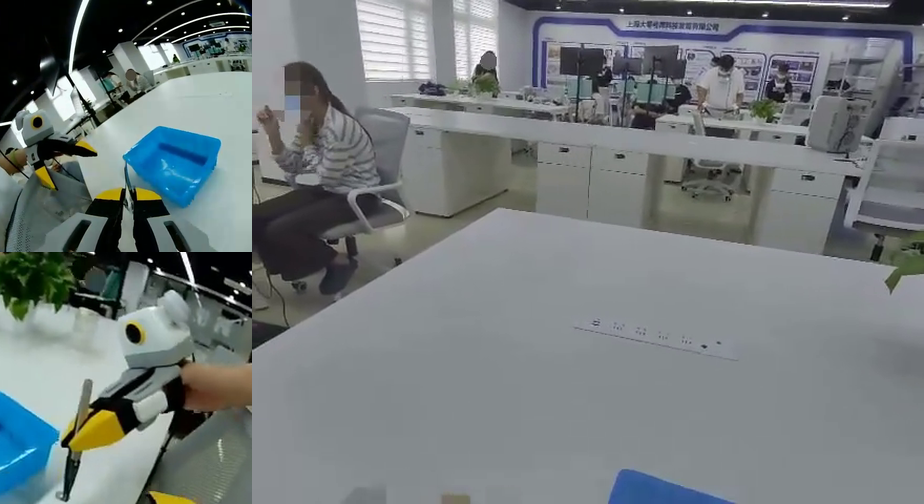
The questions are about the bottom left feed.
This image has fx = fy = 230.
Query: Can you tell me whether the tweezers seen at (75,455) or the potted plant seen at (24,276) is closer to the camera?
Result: the tweezers
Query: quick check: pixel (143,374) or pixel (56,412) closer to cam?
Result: pixel (143,374)
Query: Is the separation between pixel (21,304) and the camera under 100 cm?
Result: yes
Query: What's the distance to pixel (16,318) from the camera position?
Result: ~64.8 cm
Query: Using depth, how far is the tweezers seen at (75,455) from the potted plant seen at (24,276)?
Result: ~57.8 cm
